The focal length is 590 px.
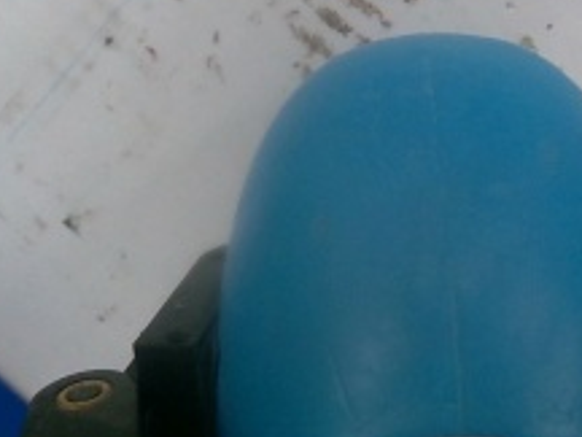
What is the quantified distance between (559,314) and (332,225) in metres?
0.030

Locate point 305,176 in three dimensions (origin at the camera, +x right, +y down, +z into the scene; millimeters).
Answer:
(2, -6, 81)

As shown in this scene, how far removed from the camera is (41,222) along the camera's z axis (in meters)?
0.258

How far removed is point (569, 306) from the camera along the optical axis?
2.60 inches

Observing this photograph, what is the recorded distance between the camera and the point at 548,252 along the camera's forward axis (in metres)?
0.069

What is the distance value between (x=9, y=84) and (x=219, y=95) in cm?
8.4

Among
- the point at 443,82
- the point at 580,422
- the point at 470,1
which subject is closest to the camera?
the point at 580,422

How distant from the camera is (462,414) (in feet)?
0.201

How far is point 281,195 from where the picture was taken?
3.24 inches

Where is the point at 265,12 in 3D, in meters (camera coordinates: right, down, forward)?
(-0.009, -0.077, 0.224)

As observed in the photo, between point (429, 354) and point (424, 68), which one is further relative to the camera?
point (424, 68)

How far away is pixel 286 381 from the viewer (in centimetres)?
7.0

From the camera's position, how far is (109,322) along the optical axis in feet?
0.866

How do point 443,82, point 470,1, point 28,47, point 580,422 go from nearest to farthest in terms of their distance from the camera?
point 580,422 → point 443,82 → point 470,1 → point 28,47

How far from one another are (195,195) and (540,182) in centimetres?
18.5

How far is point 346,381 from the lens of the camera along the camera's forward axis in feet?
0.216

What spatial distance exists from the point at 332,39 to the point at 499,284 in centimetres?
17.2

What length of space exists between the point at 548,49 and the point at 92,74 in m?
0.174

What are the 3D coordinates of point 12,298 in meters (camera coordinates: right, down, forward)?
(-0.120, 0.035, 0.269)

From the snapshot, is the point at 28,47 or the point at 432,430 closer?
the point at 432,430

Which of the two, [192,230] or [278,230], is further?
[192,230]

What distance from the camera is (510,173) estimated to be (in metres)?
0.075
